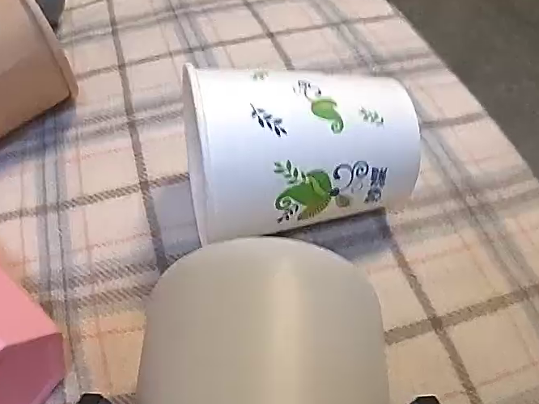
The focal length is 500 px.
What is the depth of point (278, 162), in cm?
15.8
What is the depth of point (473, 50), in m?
1.101
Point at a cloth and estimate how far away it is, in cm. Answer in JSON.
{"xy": [502, 321], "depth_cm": 18.1}
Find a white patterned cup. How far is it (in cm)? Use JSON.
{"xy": [282, 149], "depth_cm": 15.7}
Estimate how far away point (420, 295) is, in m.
0.189
